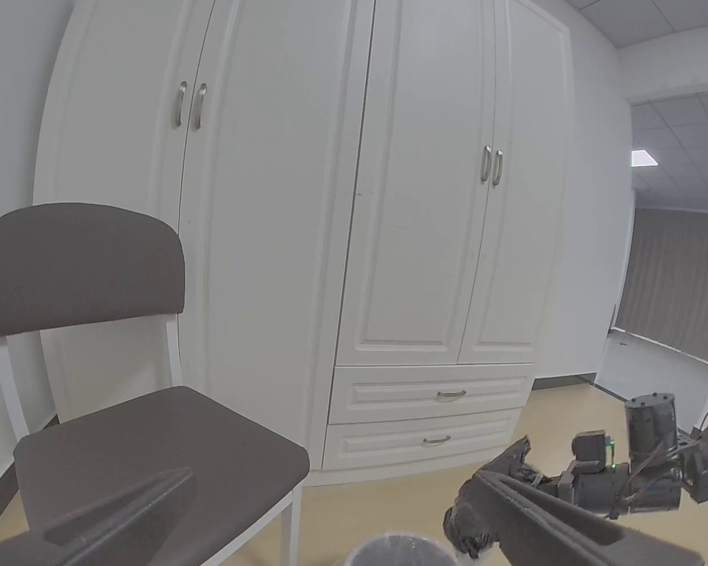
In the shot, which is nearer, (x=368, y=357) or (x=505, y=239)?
(x=368, y=357)

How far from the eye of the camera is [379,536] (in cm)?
43.8

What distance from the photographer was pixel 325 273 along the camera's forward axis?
0.732m

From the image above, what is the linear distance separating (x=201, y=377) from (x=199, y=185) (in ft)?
1.524

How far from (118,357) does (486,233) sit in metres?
1.060

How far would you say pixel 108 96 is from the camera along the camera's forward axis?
51.1 centimetres

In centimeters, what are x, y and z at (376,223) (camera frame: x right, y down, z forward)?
(5.6, -15.1, 75.3)

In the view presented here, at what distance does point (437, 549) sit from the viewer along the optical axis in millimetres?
425

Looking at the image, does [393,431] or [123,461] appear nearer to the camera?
[123,461]

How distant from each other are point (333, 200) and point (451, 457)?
3.179ft

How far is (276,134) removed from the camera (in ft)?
2.134

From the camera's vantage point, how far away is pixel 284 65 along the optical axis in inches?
24.76

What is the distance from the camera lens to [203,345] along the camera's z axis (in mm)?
663

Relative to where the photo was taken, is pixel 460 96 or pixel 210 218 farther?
pixel 460 96

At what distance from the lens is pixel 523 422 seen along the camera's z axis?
140.5cm

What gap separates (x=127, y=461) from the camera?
30.2cm

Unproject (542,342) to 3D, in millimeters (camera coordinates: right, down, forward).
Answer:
(711, 202, 1012)

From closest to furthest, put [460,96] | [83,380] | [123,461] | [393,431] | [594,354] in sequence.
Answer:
[123,461], [83,380], [460,96], [393,431], [594,354]

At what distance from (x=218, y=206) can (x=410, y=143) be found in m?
0.500

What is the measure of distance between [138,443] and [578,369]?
2740 mm

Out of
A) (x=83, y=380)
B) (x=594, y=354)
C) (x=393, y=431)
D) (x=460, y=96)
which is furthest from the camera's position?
(x=594, y=354)

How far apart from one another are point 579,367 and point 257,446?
2554mm

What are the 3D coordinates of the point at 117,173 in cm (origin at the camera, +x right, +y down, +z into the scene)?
(-52.6, -26.9, 54.8)
